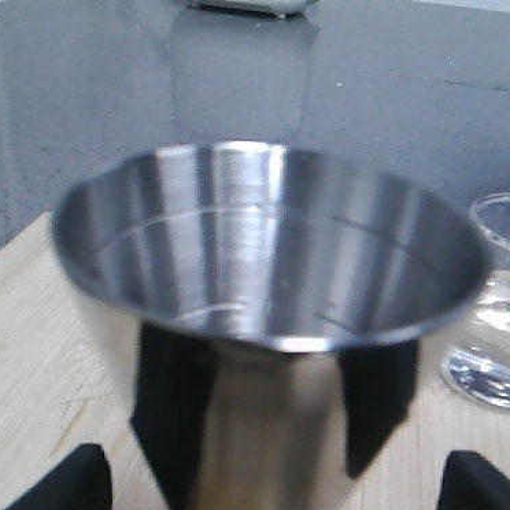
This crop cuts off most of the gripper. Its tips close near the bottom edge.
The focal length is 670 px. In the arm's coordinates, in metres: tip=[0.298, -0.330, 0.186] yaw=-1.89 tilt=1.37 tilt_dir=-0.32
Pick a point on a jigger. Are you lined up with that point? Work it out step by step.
Jigger: at (274, 291)
Going straight down, the gripper lands at: (278, 493)
Gap right in the picture: about -0.003 m
Gap up in the picture: about 0.000 m
Picture right, in the arm's axes = (cos(yaw), sin(yaw)) = (cos(-1.89), sin(-1.89)) = (-0.314, -0.949)
Picture up, in the arm's axes = (-sin(yaw), cos(yaw)) = (0.949, -0.314)
Move = gap right * picture right + gap up * picture up = -0.003 * (-0.314, -0.949) + 0.000 * (0.949, -0.314) = (0.001, 0.003) m
Target = tip + move = (0.298, -0.330) + (0.001, 0.003) = (0.299, -0.327) m
Distance to move = sqrt(0.001^2 + 0.003^2) = 0.003 m
Lined up (within 0.02 m)? 0.003 < 0.02, so yes
